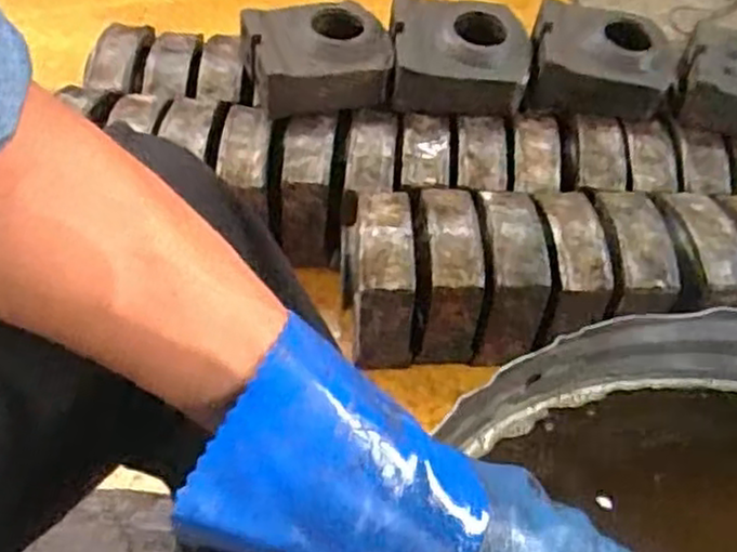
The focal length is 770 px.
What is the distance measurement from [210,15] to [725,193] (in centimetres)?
114.1

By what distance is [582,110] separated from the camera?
3.645ft

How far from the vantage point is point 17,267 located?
31.6cm

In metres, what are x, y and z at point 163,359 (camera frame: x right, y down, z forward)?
(-0.085, 0.035, 0.324)

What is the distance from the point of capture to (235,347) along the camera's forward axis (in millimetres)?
322

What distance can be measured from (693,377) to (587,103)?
0.603 m

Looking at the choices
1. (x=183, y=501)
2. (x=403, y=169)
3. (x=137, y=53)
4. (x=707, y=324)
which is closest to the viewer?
(x=183, y=501)

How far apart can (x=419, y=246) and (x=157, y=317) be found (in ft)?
2.028

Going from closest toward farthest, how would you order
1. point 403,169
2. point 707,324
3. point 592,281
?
point 707,324, point 592,281, point 403,169

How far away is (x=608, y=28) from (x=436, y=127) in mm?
288

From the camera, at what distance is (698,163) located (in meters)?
1.053

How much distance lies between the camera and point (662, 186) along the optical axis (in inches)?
40.09

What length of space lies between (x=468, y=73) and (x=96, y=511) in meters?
0.709

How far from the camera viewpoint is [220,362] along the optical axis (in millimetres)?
321

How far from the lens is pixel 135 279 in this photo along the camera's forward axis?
32.2cm

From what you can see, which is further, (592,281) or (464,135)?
(464,135)

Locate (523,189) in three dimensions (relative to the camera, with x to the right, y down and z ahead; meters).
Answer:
(0.204, -0.114, 1.016)

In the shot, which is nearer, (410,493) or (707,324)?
(410,493)

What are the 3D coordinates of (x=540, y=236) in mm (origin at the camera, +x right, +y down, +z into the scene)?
(210, -48, 940)

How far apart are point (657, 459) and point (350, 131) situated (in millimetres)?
632

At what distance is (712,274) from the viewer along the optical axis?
91.4cm

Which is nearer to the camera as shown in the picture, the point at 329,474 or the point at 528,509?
the point at 329,474

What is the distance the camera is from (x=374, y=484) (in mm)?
316
